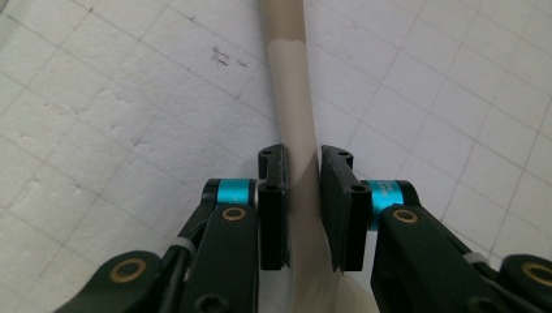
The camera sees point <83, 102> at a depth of 10.9 centimeters.
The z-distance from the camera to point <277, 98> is 10.4 centimeters.
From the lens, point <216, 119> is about 11.3 centimeters away.
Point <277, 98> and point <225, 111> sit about 2.3 centimeters from each other.
